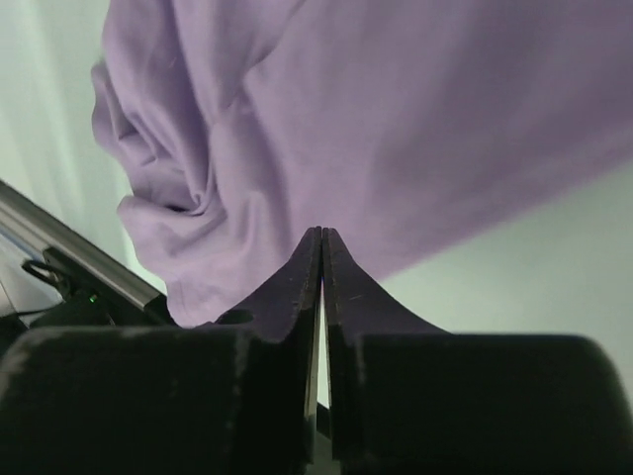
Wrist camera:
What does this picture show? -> A purple cloth lies partly bunched up on a pale surface, with the dark jaws of a gripper in the foreground.
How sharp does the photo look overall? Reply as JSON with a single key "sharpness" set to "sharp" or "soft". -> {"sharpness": "soft"}
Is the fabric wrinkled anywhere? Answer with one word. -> Yes
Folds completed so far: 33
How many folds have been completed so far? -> 33 folds have been completed so far.
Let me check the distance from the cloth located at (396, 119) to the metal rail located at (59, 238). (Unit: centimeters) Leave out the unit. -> 34.2
